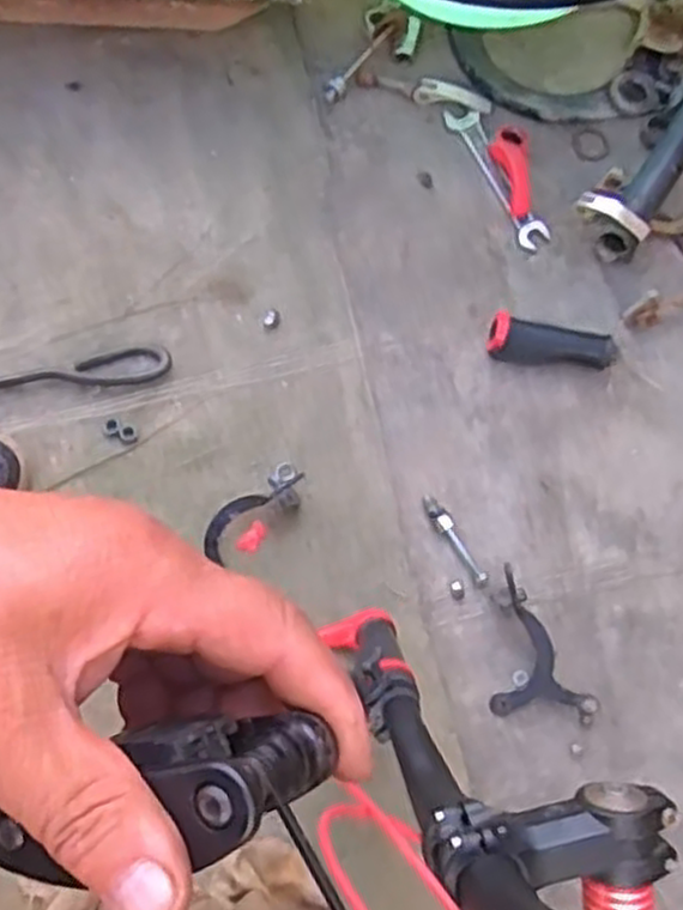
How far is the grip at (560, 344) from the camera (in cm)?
74.5
